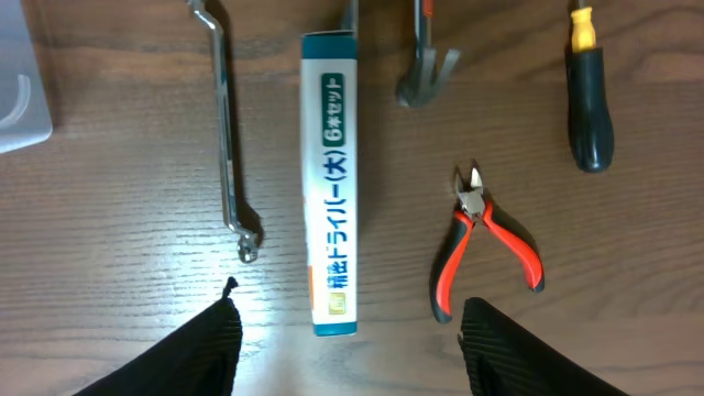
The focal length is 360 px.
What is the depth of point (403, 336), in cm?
26.3
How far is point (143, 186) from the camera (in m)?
0.215
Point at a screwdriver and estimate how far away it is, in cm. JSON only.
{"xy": [589, 92], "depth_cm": 21.3}
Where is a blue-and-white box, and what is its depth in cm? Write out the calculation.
Location: (333, 176)
Endpoints: (328, 31), (330, 335)
Size in the image = sqrt((330 - 328)^2 + (335 - 31)^2) = 304 px
Actual size: about 13.1 cm
Distance from the camera = focal length * actual size / size in the image = 360 * 13.1 / 304 = 15.5 cm
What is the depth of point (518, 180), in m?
0.240
